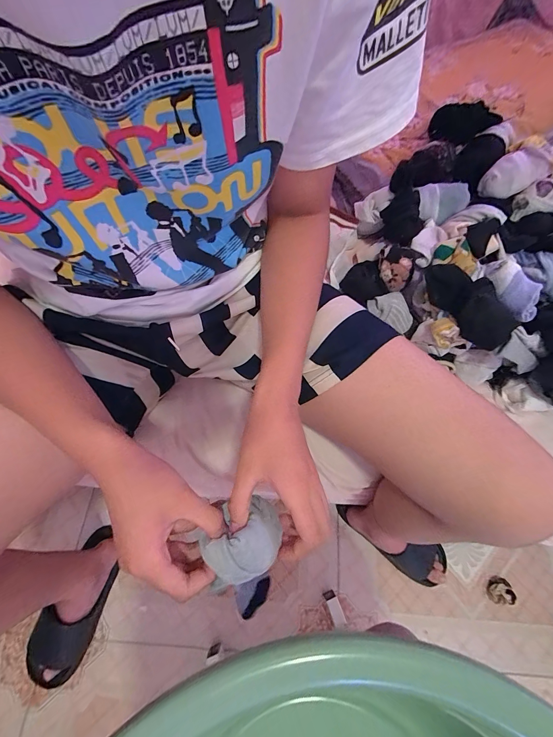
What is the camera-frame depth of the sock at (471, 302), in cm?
41.9
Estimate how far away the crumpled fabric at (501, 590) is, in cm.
66.3
